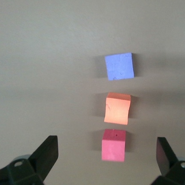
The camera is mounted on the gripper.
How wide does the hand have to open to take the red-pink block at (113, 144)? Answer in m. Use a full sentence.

Measured across, the red-pink block at (113, 144) comes to 0.060 m.

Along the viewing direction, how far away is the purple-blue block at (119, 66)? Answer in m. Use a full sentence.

From the viewpoint of this photo, the purple-blue block at (119, 66) is 0.389 m away.

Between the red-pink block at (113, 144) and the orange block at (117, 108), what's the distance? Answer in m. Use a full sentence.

distance from the red-pink block at (113, 144) to the orange block at (117, 108) is roughly 0.099 m

